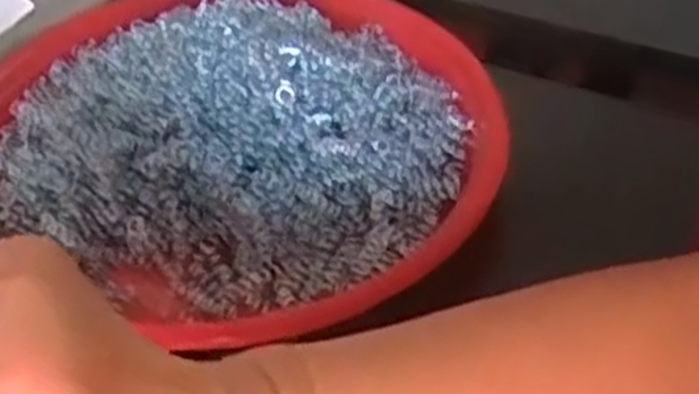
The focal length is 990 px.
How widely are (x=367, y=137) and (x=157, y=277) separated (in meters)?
0.106

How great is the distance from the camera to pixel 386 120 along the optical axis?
438 millimetres

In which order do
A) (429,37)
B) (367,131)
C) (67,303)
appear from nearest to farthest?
(67,303), (367,131), (429,37)

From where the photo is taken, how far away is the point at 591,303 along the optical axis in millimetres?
293

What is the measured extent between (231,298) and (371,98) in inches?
4.46

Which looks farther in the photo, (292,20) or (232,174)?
(292,20)

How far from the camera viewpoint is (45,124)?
1.417 feet

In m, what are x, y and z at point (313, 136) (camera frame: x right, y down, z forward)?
(-0.015, -0.025, 0.415)

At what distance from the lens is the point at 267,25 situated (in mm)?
435

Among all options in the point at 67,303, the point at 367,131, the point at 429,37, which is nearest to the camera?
the point at 67,303

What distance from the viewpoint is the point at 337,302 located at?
360 millimetres

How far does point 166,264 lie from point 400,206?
0.098m

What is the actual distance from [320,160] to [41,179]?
0.116 meters

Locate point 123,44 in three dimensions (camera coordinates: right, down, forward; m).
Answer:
(-0.098, -0.066, 0.436)

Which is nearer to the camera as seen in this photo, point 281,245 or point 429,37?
point 281,245

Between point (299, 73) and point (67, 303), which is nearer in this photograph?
point (67, 303)

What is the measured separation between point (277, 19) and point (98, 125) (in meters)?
0.092

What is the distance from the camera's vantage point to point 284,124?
413 mm

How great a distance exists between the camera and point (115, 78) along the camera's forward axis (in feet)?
1.392

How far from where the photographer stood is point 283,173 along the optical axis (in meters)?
0.408

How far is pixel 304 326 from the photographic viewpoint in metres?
0.355

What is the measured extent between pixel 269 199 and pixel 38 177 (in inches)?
3.86

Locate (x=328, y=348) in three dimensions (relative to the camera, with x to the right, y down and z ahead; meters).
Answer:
(-0.006, 0.043, 0.283)
